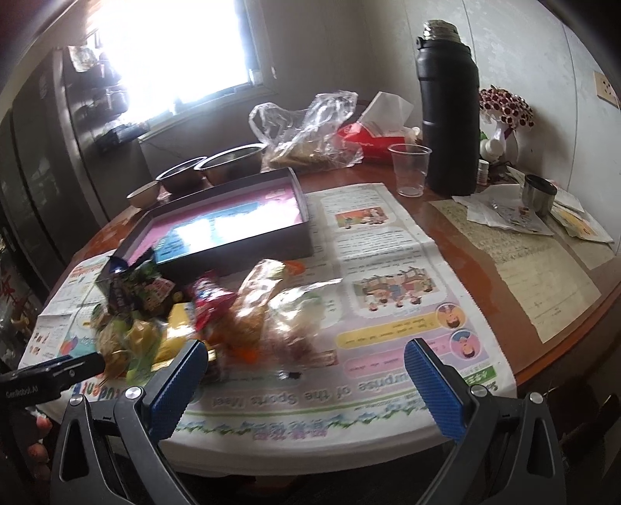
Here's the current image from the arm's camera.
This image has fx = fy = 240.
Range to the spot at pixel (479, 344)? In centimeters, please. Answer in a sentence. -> The camera sees the spot at pixel (479, 344) at a depth of 14.3 centimeters.
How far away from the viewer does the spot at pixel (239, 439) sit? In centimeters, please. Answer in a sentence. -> From the viewpoint of this photo, the spot at pixel (239, 439) is 12.4 centimeters away.
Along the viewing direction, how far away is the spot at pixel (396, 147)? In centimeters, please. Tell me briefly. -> The depth of the spot at pixel (396, 147) is 31.9 centimeters.
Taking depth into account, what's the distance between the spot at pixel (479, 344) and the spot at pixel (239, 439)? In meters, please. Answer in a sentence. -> Measured in 3D, the distance from the spot at pixel (479, 344) to the spot at pixel (239, 439) is 0.185 meters.
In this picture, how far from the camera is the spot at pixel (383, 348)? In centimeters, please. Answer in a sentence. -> The spot at pixel (383, 348) appears at a camera distance of 16.2 centimeters.
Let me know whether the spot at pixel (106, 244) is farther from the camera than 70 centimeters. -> No.
